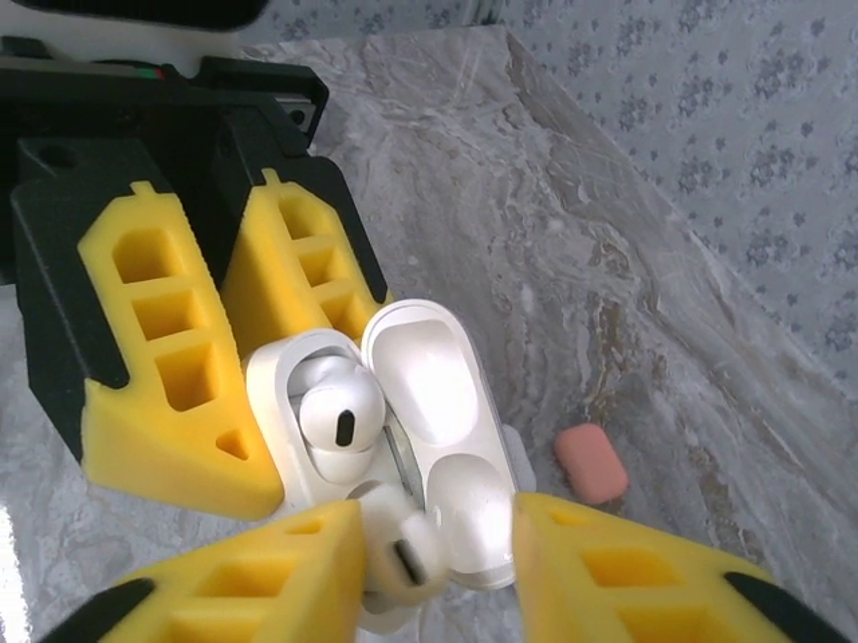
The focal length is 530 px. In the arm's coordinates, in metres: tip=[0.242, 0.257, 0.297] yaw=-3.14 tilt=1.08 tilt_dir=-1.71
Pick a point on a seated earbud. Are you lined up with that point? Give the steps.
Seated earbud: pixel (335, 418)
Going straight down, the gripper lands at: (437, 519)
Offset right in the picture ~ -0.020 m
Offset up in the picture ~ 0.012 m
Picture right, in the arm's axes = (cos(yaw), sin(yaw)) = (cos(-3.14), sin(-3.14)) = (-1.000, -0.002)
Picture up, in the arm's axes = (-sin(yaw), cos(yaw)) = (0.002, -1.000)
Move = offset right * picture right + offset up * picture up = -0.020 * (-1.000, -0.002) + 0.012 * (0.002, -1.000) = (0.020, -0.012) m
Target = tip + move = (0.242, 0.257) + (0.020, -0.012) = (0.262, 0.245) m
Distance to move = sqrt(0.020**2 + (-0.012)**2) = 0.023 m
Lined up (within 0.02 m)? 0.023 >= 0.02, so no
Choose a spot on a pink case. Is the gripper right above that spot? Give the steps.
Pink case: pixel (591, 462)
Going straight down, the gripper lands at: (437, 519)
Offset right in the picture ~ 0.187 m
Offset up in the picture ~ 0.114 m
Picture right, in the arm's axes = (cos(yaw), sin(yaw)) = (cos(-3.14), sin(-3.14)) = (-1.000, -0.002)
Picture up, in the arm's axes = (-sin(yaw), cos(yaw)) = (0.002, -1.000)
Move = offset right * picture right + offset up * picture up = 0.187 * (-1.000, -0.002) + 0.114 * (0.002, -1.000) = (-0.187, -0.114) m
Target = tip + move = (0.242, 0.257) + (-0.187, -0.114) = (0.055, 0.143) m
Distance to move = sqrt((-0.187)**2 + (-0.114)**2) = 0.219 m
Lined up (within 0.02 m)? 0.219 >= 0.02, so no
